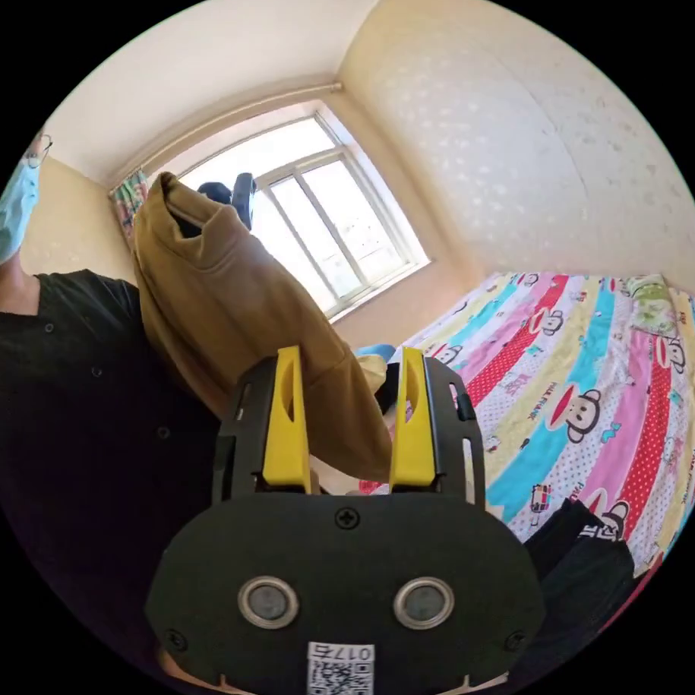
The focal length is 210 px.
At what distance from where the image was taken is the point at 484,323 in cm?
92.0

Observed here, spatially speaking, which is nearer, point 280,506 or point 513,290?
point 280,506

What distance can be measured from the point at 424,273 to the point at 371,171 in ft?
3.05

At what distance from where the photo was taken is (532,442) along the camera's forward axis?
1.250 ft

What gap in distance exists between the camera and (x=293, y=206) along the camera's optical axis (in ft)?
4.50

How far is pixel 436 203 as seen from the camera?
1.37m

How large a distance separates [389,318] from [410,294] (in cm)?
25.4

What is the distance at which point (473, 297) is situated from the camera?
1198 millimetres

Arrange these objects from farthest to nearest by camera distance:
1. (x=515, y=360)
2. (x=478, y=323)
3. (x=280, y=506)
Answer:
(x=478, y=323)
(x=515, y=360)
(x=280, y=506)

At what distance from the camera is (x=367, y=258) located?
5.339 feet

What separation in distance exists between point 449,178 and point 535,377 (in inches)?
55.32

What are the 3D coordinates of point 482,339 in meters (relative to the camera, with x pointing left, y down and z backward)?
(-0.600, -0.042, -0.836)

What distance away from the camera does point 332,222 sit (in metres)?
1.47

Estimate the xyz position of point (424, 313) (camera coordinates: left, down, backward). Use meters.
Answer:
(-0.596, -0.268, -1.587)

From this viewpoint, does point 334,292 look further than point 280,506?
Yes

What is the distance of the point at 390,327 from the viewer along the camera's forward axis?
1.55 meters

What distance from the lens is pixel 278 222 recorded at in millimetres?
1367

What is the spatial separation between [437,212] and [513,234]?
0.66 meters

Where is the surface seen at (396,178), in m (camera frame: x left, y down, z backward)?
(-0.382, -1.320, -1.346)

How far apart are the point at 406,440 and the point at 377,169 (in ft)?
6.13

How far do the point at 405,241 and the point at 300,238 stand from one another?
84.9 centimetres

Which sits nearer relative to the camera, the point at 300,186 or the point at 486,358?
the point at 486,358

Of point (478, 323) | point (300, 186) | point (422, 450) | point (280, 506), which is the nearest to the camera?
point (280, 506)
